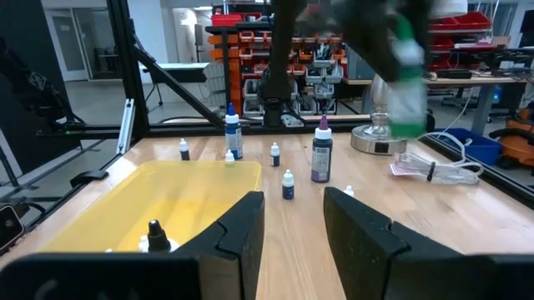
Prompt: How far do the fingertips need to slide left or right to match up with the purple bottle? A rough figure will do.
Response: right: 3 in

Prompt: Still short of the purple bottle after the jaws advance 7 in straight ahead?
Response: yes

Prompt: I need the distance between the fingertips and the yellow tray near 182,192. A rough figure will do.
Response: 14 in

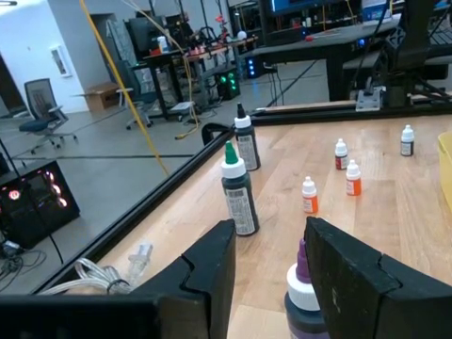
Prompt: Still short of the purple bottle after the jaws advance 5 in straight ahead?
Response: no

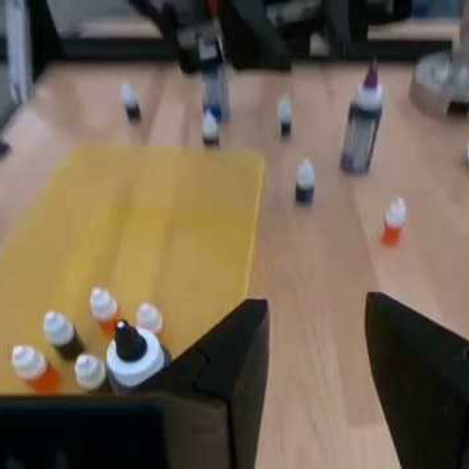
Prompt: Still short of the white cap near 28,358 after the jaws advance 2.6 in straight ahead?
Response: yes

